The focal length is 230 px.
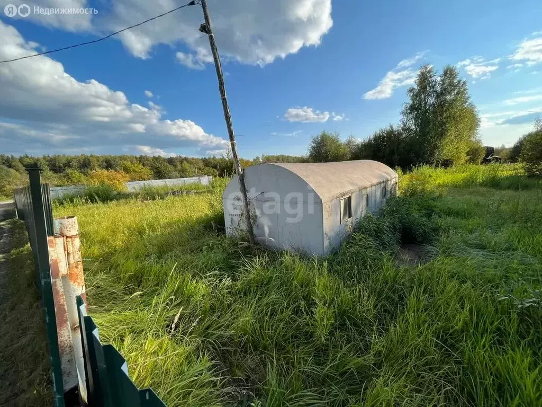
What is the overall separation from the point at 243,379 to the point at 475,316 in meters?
2.59

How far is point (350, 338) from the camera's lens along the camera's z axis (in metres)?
2.56

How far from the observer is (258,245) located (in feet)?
16.7

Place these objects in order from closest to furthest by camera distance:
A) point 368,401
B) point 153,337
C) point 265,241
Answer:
point 368,401 < point 153,337 < point 265,241

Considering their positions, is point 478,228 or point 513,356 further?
point 478,228

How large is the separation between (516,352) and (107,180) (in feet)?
90.3

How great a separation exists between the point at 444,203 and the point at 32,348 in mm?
10915

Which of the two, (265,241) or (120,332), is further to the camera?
(265,241)

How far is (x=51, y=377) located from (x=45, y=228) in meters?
1.89

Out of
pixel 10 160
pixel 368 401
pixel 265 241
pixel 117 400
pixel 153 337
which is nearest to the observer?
pixel 117 400

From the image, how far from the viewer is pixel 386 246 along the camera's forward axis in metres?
4.93

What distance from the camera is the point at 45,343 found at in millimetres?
2527

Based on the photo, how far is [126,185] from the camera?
69.7ft

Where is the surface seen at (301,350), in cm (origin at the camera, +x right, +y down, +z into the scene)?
(32, 153, 239)

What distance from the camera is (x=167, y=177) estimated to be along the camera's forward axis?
143ft

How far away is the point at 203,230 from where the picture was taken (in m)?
6.10

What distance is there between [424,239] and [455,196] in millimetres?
6629

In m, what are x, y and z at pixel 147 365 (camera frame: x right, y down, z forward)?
(-1.09, 1.44, 2.03)

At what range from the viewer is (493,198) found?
908cm

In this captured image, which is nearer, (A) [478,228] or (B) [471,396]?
(B) [471,396]

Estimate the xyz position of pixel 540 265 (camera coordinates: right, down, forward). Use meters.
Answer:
(4.22, 0.96, 3.57)

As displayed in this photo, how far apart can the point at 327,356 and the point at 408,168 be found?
77.0 ft

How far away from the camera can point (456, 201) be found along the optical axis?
898cm
